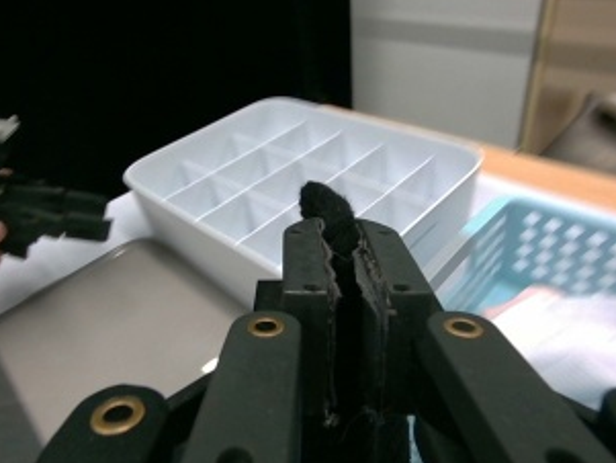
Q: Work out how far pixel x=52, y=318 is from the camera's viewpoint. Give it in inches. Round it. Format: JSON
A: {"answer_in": 16}
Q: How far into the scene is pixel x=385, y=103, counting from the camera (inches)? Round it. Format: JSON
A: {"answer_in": 71}
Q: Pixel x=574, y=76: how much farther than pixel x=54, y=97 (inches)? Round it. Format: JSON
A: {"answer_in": 14}
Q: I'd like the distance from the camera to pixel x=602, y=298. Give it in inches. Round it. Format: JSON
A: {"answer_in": 12}
